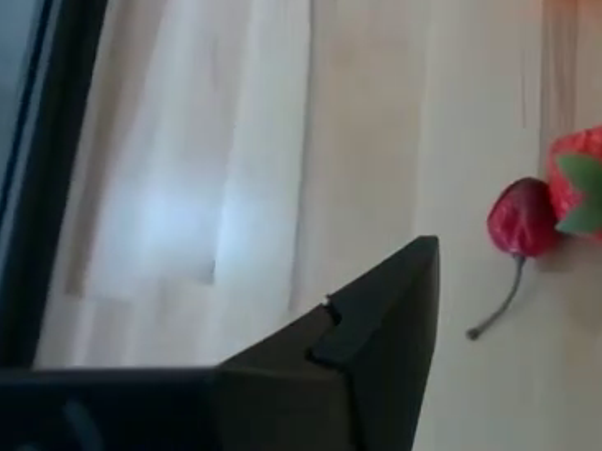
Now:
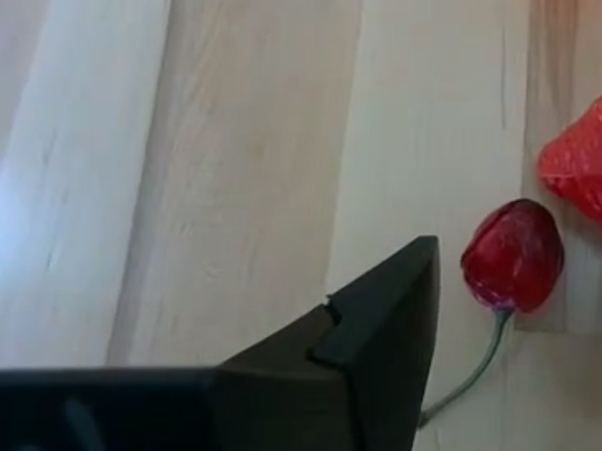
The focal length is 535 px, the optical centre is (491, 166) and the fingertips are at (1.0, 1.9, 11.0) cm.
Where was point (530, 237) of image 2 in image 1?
[529, 205]
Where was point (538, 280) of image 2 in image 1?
[542, 235]
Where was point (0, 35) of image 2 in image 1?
[218, 101]
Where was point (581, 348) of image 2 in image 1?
[585, 283]
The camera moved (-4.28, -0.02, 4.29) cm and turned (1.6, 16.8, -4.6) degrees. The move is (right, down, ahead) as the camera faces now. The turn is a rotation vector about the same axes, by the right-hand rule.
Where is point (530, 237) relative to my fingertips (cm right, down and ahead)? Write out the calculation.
Same point in image 1: (529, 205)
Lens distortion: small
With the camera's turn undone = (529, 205) rotated by (-1.6, -16.8, 4.6) degrees = (366, 218)
Parallax in x = 366 - 530 = -164 px
Pixels from centre = 366 - 491 = -125 px
Depth = (focal length * move right - pixels from centre * move ahead) / parallax = (535 * (-4.28) - (-125) * 4.29) / (-164) = (-2289.8 - (-536.25)) / (-164) = -1753.55 / (-164) = 10.7 cm
Right of the camera = (x - centre x) * depth / focal length = (530 - 491) * 10.7 / 535 = 0.8 cm
Down from the camera = (y - centre y) * depth / focal length = (237 - 166) * 10.7 / 535 = 1.4 cm
Offset = (right, down, depth) - fingertips = (0.8, 1.4, 10.7) - (1.0, 1.9, 11.0) = (-0.2, -0.5, -0.3) cm
Between the fingers? yes
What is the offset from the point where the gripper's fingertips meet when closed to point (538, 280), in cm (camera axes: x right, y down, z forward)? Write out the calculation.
Same point in image 1: (542, 235)
Lens distortion: small
With the camera's turn undone = (542, 235) rotated by (-1.6, -16.8, 4.6) degrees = (377, 249)
Parallax in x = 377 - 538 = -161 px
Pixels from centre = 377 - 491 = -114 px
Depth = (focal length * move right - pixels from centre * move ahead) / parallax = (535 * (-4.28) - (-114) * 4.29) / (-161) = (-2289.8 - (-489.06)) / (-161) = -1800.74 / (-161) = 11.2 cm
Right of the camera = (x - centre x) * depth / focal length = (538 - 491) * 11.2 / 535 = 1.0 cm
Down from the camera = (y - centre y) * depth / focal length = (280 - 166) * 11.2 / 535 = 2.4 cm
Offset = (right, down, depth) - fingertips = (1.0, 2.4, 11.2) - (1.0, 1.9, 11.0) = (0.0, 0.5, 0.2) cm
Between the fingers? yes
